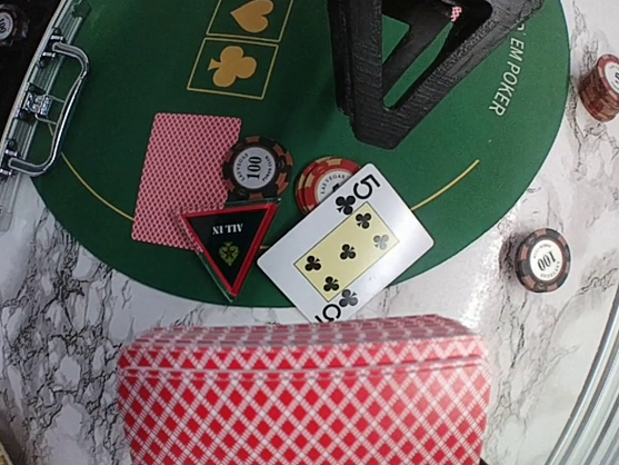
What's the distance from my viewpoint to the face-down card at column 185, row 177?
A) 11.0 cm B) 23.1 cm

B)

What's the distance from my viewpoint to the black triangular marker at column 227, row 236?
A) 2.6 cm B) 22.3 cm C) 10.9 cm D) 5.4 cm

B)

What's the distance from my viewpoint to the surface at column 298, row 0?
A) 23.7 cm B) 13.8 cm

A)

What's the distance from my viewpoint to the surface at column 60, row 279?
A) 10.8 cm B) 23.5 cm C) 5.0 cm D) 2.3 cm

B)

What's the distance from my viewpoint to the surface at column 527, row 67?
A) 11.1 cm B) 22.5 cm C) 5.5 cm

B)

